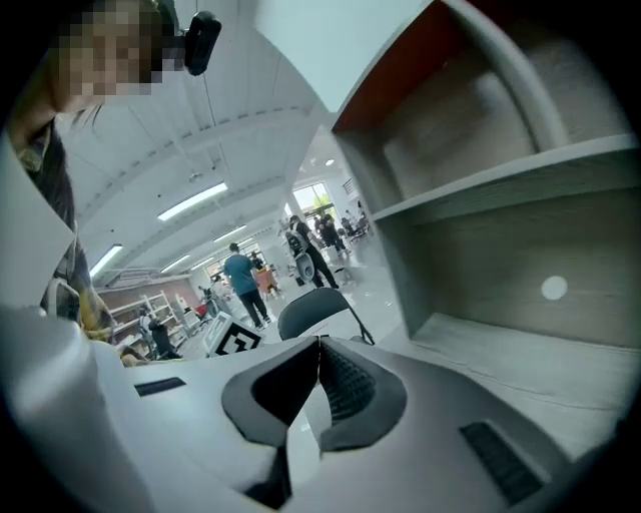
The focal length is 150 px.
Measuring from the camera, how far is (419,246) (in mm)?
345

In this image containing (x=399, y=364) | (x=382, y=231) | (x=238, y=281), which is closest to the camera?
(x=399, y=364)

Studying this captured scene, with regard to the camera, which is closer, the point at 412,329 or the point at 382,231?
the point at 382,231

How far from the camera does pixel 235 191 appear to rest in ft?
9.63

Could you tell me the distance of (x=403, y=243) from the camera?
0.32 m

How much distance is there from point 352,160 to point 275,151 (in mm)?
2856

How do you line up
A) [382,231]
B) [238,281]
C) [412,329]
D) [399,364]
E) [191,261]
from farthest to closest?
[191,261] > [238,281] > [412,329] > [382,231] > [399,364]

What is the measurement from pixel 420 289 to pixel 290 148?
3158mm

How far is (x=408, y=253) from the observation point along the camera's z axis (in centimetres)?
33.0

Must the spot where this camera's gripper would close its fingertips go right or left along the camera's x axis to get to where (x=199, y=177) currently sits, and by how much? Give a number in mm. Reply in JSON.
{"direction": "left", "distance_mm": 1615}

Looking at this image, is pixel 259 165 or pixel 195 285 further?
pixel 195 285

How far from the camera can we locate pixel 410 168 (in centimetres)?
28.0

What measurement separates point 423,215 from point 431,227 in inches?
1.39

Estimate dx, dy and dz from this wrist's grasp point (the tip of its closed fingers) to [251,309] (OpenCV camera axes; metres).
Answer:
(-1.243, 0.849, 2.477)

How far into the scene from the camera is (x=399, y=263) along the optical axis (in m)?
0.32

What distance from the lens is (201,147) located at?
4.217ft

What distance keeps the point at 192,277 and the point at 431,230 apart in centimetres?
572.5

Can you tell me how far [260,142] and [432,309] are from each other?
284.9cm

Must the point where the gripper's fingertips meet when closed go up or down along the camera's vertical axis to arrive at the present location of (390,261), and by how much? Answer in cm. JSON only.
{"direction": "up", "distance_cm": 5.2}

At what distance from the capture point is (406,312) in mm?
330

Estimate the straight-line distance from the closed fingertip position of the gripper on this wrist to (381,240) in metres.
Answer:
0.25

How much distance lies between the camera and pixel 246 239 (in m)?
4.22

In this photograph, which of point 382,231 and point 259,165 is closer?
point 382,231

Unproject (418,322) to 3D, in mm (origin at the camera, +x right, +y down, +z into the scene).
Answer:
(268, 168, 350)

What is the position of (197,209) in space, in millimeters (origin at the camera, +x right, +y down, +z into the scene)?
(-2666, -1107, 2687)

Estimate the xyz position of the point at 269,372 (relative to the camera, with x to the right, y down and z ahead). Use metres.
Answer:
(-0.024, 0.054, 0.062)

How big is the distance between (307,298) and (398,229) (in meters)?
0.68
